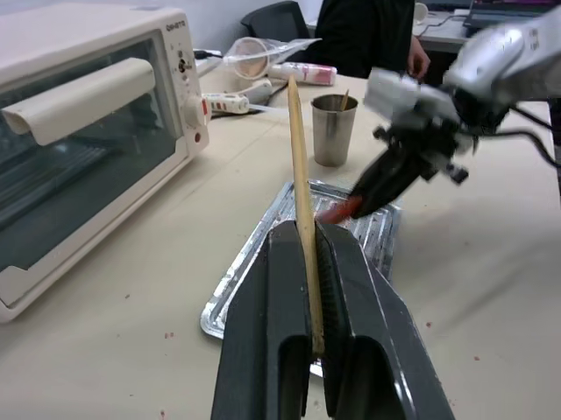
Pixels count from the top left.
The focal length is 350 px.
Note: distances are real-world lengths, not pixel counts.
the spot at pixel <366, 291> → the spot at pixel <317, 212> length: 33 centimetres
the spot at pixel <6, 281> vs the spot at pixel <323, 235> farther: the spot at pixel <6, 281>
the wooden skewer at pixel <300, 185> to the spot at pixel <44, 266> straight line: 30 centimetres
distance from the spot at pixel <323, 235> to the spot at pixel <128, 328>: 27 centimetres
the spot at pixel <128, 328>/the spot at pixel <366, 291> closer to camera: the spot at pixel <366, 291>
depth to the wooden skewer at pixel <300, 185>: 11 centimetres
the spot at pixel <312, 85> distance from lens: 74 centimetres
